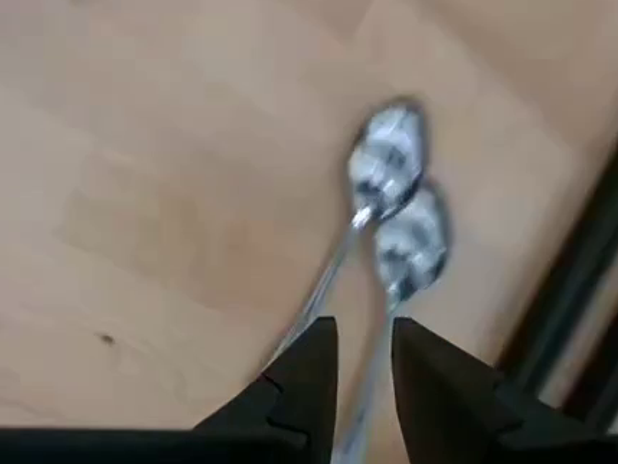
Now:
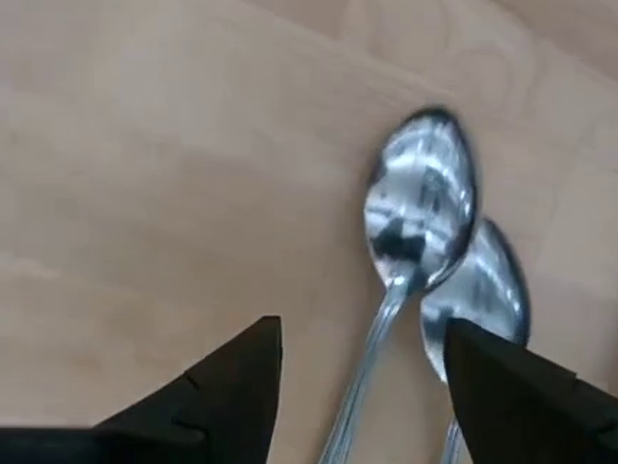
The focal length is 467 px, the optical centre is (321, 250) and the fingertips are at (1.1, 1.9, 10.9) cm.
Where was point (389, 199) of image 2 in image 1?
[367, 153]
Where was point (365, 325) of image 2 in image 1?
[338, 237]
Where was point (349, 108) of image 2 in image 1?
[350, 88]
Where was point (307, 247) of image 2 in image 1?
[306, 177]
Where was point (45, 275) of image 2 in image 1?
[132, 168]
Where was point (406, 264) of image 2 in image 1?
[372, 200]
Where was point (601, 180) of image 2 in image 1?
[513, 171]
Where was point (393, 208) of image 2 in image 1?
[369, 159]
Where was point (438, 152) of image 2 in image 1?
[405, 129]
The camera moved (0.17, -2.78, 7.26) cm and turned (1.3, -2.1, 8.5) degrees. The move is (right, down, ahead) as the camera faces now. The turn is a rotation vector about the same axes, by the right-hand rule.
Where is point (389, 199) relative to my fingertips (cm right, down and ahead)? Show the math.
In image 1: (367, 153)
Lens distortion: small
With the camera's turn undone = (367, 153) rotated by (-1.3, 2.1, -8.5) degrees = (370, 157)
Parallax in y = 157 − 199 = -42 px
Pixels from centre = 157 − 250 = -93 px
Depth = (focal length × move down − pixels from centre × move ahead) ÷ parallax = (467 × (-2.78) − (-93) × 7.26) ÷ (-42) = (-1298.26 − (-675.18)) ÷ (-42) = -623.08 ÷ (-42) = 14.8 cm
Right of the camera = (x − centre x) × depth ÷ focal length = (389 − 321) × 14.8 ÷ 467 = 2.2 cm
Down from the camera = (y − centre y) × depth ÷ focal length = (199 − 250) × 14.8 ÷ 467 = -1.6 cm
From the fingertips = (right, down, depth) − fingertips = (2.2, -1.6, 14.8) − (1.1, 1.9, 10.9) = (1.1, -3.5, 3.9) cm
Between the fingers? no
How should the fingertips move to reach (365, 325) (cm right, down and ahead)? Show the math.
In image 1: (338, 237)
Lens distortion: small
With the camera's turn undone = (338, 237) rotated by (-1.3, 2.1, -8.5) degrees = (354, 244)
Parallax in y = 244 − 325 = -81 px
Pixels from centre = 244 − 250 = -6 px
Depth = (focal length × move down − pixels from centre × move ahead) ÷ parallax = (467 × (-2.78) − (-6) × 7.26) ÷ (-81) = (-1298.26 − (-43.56)) ÷ (-81) = -1254.7 ÷ (-81) = 15.5 cm
Right of the camera = (x − centre x) × depth ÷ focal length = (365 − 321) × 15.5 ÷ 467 = 1.5 cm
Down from the camera = (y − centre y) × depth ÷ focal length = (325 − 250) × 15.5 ÷ 467 = 2.5 cm
From the fingertips = (right, down, depth) − fingertips = (1.5, 2.5, 15.5) − (1.1, 1.9, 10.9) = (0.4, 0.6, 4.6) cm
Between the fingers? no
